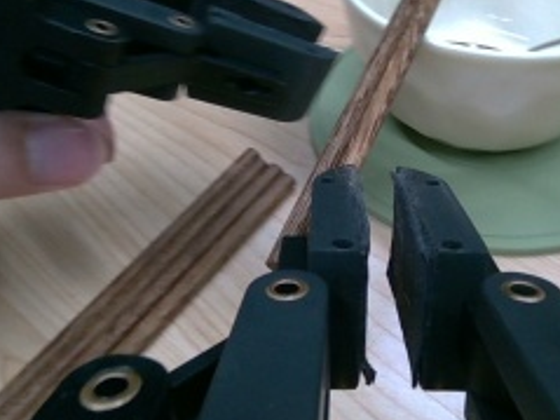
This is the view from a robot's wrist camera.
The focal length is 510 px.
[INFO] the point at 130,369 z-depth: 6cm
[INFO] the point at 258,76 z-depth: 13cm
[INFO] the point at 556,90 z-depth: 15cm
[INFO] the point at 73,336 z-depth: 18cm
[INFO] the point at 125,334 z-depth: 18cm
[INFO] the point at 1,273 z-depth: 21cm
